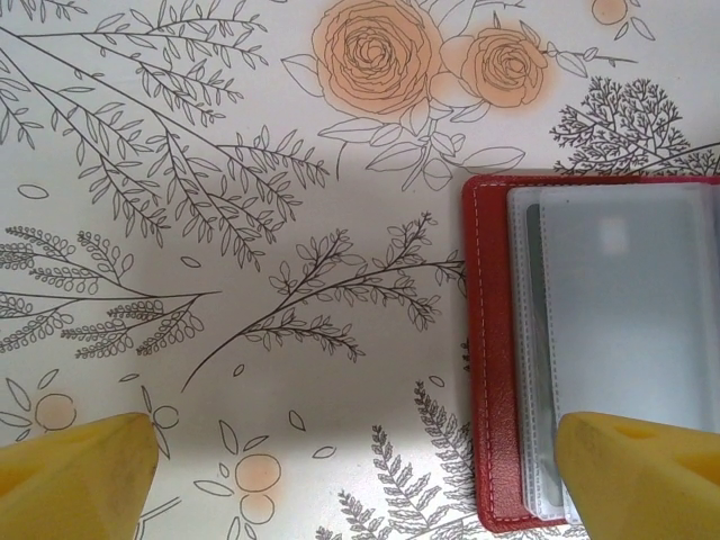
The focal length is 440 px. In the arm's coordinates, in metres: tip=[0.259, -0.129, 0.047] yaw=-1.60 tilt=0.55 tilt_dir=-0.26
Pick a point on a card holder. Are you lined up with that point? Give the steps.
Card holder: pixel (487, 336)
Where the gripper would land: (355, 397)
Offset right in the picture ≈ 0.040 m
Offset up in the picture ≈ 0.017 m
Picture right, in the arm's axes = (cos(yaw), sin(yaw)) = (cos(-1.60), sin(-1.60)) = (-0.029, -1.000)
Picture up, in the arm's axes = (-sin(yaw), cos(yaw)) = (1.000, -0.029)
Move = offset right × picture right + offset up × picture up = 0.040 × (-0.029, -1.000) + 0.017 × (1.000, -0.029) = (0.016, -0.040) m
Target = tip + move = (0.259, -0.129) + (0.016, -0.040) = (0.275, -0.169) m
Length of the move = √(0.016² + (-0.040)²) = 0.043 m
Lined up (within 0.02 m)? 0.043 ≥ 0.02, so no
